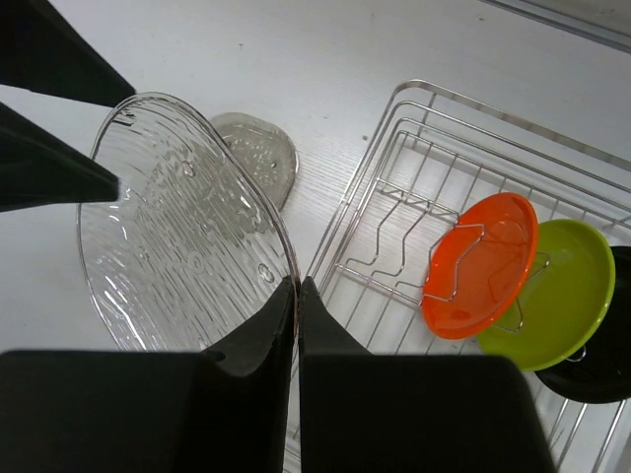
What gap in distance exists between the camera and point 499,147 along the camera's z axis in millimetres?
450

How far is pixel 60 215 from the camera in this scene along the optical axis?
50.8 centimetres

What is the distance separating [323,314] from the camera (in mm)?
103

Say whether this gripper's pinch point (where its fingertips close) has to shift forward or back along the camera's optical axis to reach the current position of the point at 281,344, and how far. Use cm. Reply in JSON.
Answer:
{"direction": "back", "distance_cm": 6.4}

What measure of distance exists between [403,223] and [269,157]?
0.18 m

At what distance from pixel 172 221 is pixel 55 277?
0.41 m

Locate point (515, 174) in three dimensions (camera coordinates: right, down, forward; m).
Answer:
(0.231, -0.078, 0.444)

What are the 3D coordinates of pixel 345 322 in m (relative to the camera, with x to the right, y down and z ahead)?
(0.035, 0.094, 0.452)

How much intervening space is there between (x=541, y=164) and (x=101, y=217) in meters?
0.45

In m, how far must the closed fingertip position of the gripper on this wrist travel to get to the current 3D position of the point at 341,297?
0.31

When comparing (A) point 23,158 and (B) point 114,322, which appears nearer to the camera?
(A) point 23,158

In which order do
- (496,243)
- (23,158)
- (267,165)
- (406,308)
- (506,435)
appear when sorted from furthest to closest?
1. (267,165)
2. (406,308)
3. (496,243)
4. (23,158)
5. (506,435)

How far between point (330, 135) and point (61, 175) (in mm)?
349

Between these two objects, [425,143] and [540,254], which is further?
[425,143]

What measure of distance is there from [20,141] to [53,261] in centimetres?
42.2

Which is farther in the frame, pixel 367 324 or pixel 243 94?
pixel 243 94

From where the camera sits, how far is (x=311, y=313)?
0.10 m

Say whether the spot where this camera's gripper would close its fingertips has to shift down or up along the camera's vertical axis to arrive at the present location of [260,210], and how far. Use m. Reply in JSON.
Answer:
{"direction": "up", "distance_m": 0.031}

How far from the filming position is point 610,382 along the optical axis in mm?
312

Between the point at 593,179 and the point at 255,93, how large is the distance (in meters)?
0.41

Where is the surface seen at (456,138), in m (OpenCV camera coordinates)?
(0.167, -0.123, 0.455)

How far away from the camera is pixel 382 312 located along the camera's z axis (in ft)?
1.47

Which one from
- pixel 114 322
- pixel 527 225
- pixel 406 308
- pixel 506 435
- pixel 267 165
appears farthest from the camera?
pixel 267 165

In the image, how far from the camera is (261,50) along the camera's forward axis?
49.7cm

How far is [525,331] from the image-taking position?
0.34 meters

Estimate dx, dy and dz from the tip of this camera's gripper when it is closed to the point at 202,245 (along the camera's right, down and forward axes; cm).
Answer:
(-5.1, -1.5, 4.5)

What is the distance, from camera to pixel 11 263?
1.671 ft
